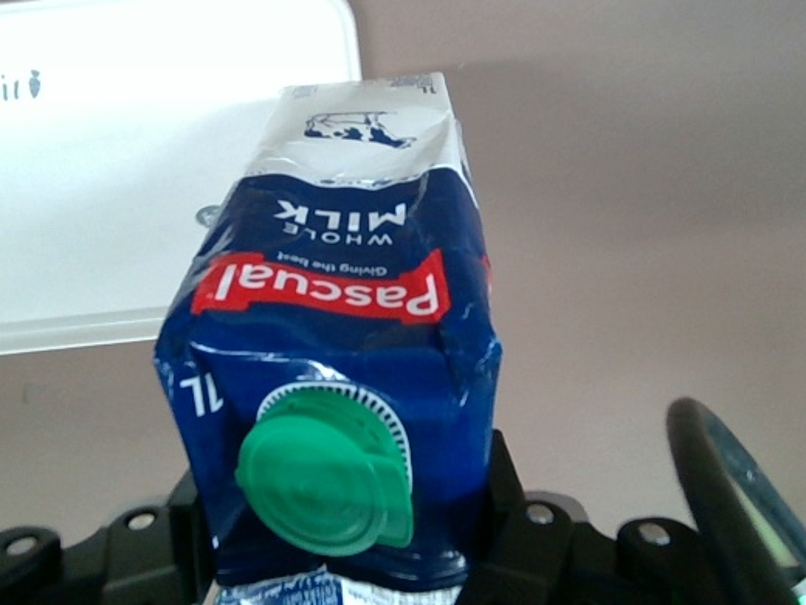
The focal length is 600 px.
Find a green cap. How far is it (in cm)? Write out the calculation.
Location: (321, 464)
Edge pixels: (308, 388), (334, 555)
Size in pixels = √((334 - 308)² + (555 - 388)²) = 169 px
Real size ≈ 3.4 cm
Distance = focal length × real size / size in pixels = 600 × 3.4 / 169 = 12.1 cm
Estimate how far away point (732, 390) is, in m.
0.463
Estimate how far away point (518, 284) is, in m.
0.422
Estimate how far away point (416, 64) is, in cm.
36.2
